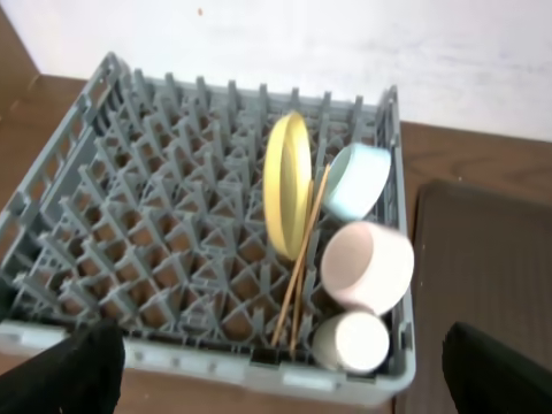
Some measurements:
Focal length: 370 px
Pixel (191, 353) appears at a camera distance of 37 centimetres.
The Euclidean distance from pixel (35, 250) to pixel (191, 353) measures 29 centimetres.
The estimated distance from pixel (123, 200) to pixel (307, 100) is 36 centimetres.
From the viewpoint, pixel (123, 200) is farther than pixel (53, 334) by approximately 20 centimetres.
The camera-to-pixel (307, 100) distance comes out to 68 centimetres.
